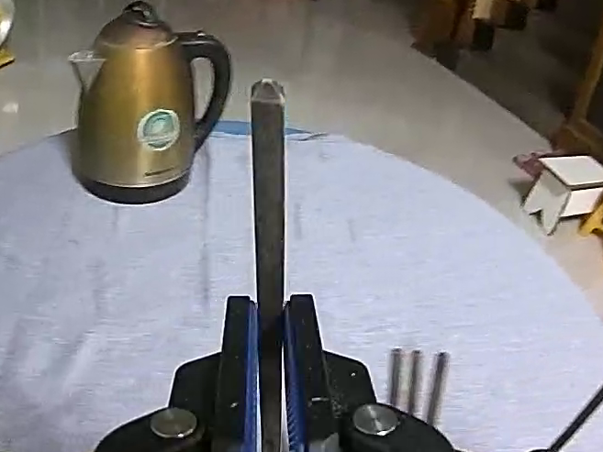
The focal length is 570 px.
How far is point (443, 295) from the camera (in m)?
0.61
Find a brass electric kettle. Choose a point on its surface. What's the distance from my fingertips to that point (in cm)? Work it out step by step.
Where the fingertips would meet: at (258, 314), depth ≈ 13.1 cm
Brass electric kettle: at (140, 136), depth ≈ 64.9 cm
Forward = object depth − fingertip depth = 64.9 − 13.1 = 51.8 cm
Right of the fingertips ≈ -13.8 cm
Down from the fingertips ≈ -7.1 cm
Total distance = √(forward² + right² + down²) = √(51.8² + (-13.8)² + (-7.1)²) = 54.1 cm
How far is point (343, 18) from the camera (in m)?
3.83
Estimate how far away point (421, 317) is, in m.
0.57
